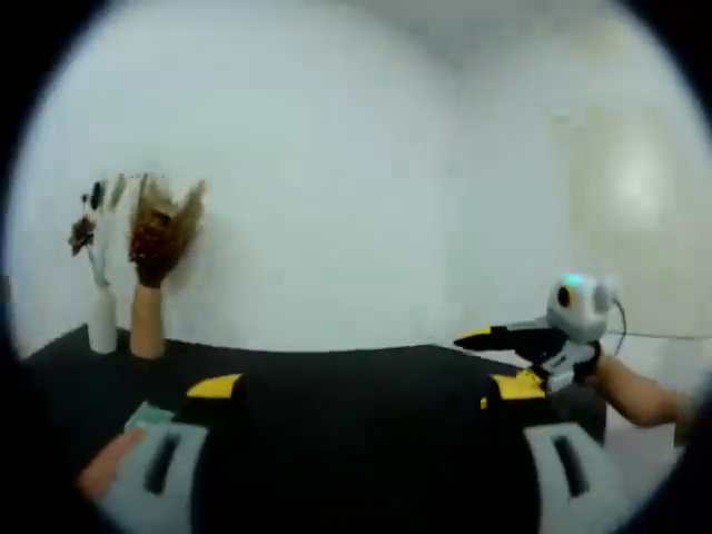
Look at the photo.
What's the depth of the spot at pixel (241, 299) in this frame?
(1) 0.241 m
(2) 0.515 m
(2) 0.515 m
What's the depth of the white wall at pixel (334, 167) in this frame?
(1) 1.352 m
(2) 0.641 m
(2) 0.641 m
What's the depth of the spot at pixel (537, 298) in this frame?
(1) 0.585 m
(2) 1.021 m
(1) 0.585 m
What's the depth of the spot at pixel (458, 101) in this frame?
(1) 2.006 m
(2) 4.359 m
(3) 0.425 m
(4) 0.923 m
(4) 0.923 m
What's the depth of the spot at pixel (284, 454) in this frame?
(1) 0.191 m
(2) 0.303 m
(1) 0.191 m
What's the depth of the spot at pixel (375, 288) in this frame?
(1) 0.733 m
(2) 5.233 m
(3) 2.717 m
(4) 1.411 m
(1) 0.733 m
